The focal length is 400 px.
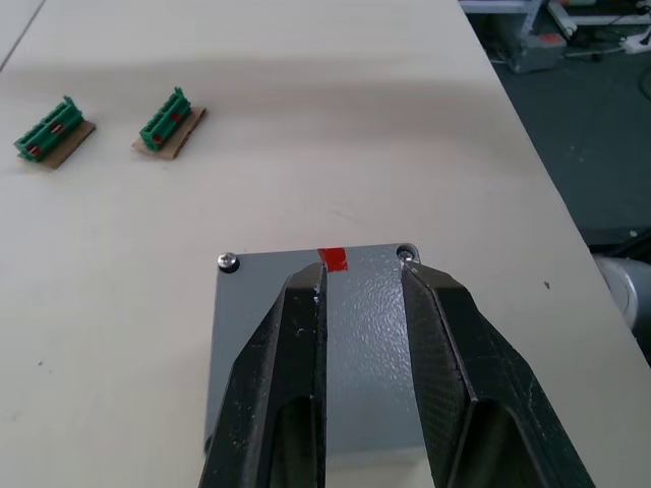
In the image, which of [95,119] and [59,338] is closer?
[59,338]

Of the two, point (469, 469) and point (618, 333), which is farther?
point (618, 333)

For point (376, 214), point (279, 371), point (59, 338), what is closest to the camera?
point (279, 371)

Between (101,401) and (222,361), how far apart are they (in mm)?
86

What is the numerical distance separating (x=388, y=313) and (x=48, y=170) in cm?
24.2

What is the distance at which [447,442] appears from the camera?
0.212ft

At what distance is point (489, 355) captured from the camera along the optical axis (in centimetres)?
6.3

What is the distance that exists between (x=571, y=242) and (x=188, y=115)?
25.9 cm

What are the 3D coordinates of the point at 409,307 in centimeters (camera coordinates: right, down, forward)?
(1.9, 1.4, 9.1)

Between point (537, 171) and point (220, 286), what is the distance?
217 millimetres

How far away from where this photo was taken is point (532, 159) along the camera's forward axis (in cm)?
26.4

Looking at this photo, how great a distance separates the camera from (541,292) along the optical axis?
0.211 metres

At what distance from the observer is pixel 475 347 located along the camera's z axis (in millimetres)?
64

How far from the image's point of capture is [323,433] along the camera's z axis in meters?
0.062

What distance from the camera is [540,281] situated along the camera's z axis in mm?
214

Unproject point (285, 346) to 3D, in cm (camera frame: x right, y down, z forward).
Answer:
(-0.6, 1.6, 6.5)

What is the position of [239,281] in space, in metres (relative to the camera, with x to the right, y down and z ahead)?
(-0.031, 0.013, 0.147)

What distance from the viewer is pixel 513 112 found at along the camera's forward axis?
290 millimetres

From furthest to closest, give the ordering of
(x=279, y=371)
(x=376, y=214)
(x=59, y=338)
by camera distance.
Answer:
(x=376, y=214), (x=59, y=338), (x=279, y=371)

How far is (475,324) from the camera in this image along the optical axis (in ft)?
0.225

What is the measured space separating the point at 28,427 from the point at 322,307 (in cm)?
17.2

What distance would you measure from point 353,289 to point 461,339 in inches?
3.11
